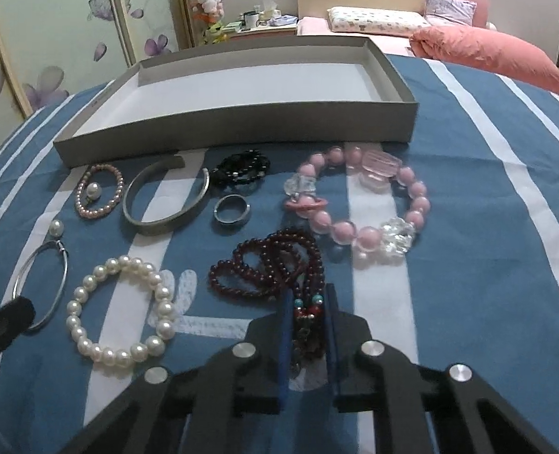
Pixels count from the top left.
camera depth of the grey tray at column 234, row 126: 7.6 in
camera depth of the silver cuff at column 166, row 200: 7.1 in
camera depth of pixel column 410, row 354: 4.1 in
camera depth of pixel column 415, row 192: 6.0 in
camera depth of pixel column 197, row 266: 5.7 in
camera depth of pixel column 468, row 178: 6.5 in
